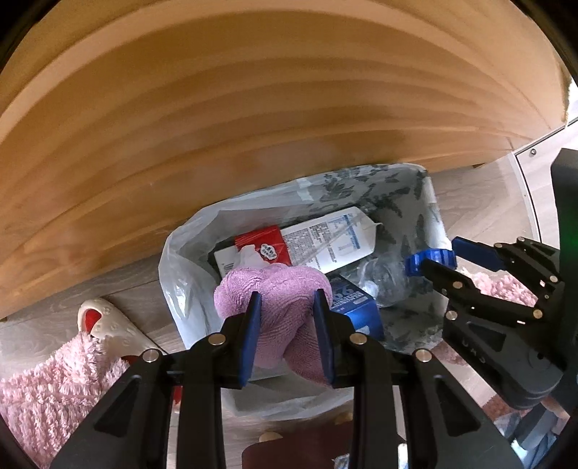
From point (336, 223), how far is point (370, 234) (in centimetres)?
5.0

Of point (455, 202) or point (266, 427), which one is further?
point (455, 202)

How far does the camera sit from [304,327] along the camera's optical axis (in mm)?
114

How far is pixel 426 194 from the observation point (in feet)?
0.651

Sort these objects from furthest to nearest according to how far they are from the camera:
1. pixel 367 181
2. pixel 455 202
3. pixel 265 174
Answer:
pixel 455 202, pixel 367 181, pixel 265 174

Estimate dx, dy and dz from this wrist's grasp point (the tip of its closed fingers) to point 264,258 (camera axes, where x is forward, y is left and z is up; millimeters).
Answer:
(108, 23, 17)

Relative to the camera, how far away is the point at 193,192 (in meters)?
0.137

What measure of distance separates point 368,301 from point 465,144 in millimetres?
248

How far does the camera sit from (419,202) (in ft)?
0.693

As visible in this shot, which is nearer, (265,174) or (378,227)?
(265,174)

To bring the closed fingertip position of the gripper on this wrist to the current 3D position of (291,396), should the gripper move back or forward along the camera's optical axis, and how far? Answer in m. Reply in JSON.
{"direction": "forward", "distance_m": 0.034}

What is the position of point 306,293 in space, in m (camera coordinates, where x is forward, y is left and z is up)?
(0.117, -0.011, -0.027)

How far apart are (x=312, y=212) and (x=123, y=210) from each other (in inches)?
7.38

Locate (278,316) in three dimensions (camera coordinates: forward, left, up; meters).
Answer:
(0.111, 0.004, -0.038)

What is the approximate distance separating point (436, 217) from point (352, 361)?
19.4cm

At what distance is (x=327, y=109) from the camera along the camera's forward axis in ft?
0.314

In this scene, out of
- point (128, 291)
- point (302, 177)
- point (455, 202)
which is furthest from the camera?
point (455, 202)

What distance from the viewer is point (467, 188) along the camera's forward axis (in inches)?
18.40

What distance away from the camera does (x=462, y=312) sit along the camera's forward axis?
3.52 inches

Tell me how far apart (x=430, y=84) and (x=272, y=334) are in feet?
0.548

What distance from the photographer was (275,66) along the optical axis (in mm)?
60

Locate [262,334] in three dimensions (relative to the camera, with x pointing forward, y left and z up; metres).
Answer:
(0.109, 0.012, -0.048)

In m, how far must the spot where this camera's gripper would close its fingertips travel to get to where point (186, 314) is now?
0.079

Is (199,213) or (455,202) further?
(455,202)

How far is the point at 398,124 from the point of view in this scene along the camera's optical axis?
12.6cm

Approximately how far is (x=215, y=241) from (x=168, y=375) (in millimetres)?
173

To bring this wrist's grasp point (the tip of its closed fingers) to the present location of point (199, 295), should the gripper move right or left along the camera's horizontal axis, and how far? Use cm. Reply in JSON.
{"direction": "left", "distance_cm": 7.1}
